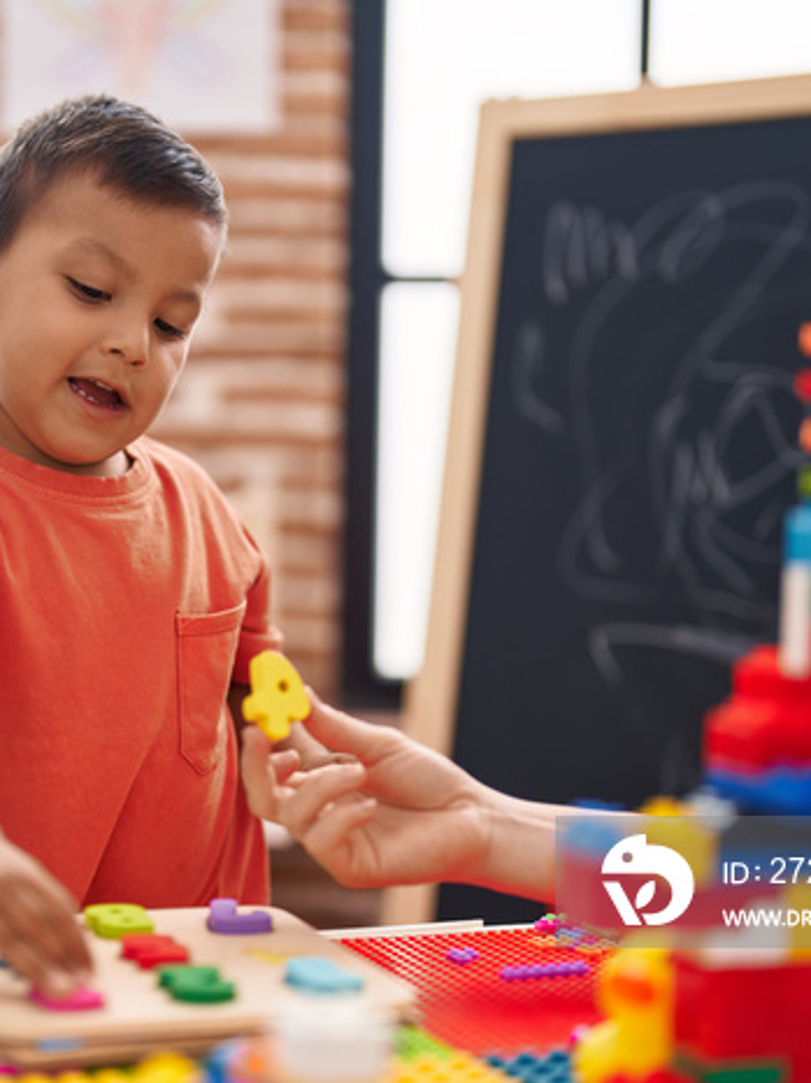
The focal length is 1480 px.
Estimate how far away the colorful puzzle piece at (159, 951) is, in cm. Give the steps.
Edge pixels: (119, 953), (188, 950)
True size ≈ 3.3 cm
Apparent size = √((188 − 119)² + (953 − 950)²) = 69 px
Distance from the camera = focal length × true size / apparent size = 1480 × 3.3 / 69 = 70.8 cm
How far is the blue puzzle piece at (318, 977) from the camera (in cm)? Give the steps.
Edge pixels: (283, 972), (363, 980)
True size ≈ 3.7 cm
Apparent size = √((363 − 283)² + (980 − 972)²) = 80 px
Distance from the camera = focal length × true size / apparent size = 1480 × 3.7 / 80 = 68.5 cm
